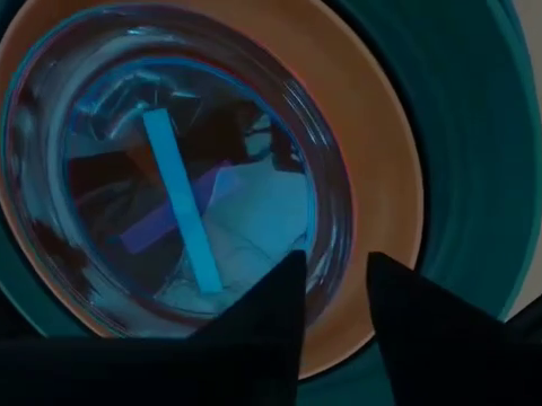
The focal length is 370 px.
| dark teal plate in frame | YES. |
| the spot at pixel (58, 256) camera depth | 18.3 centimetres. |
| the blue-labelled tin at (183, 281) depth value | No blue-labelled tin in this image. |
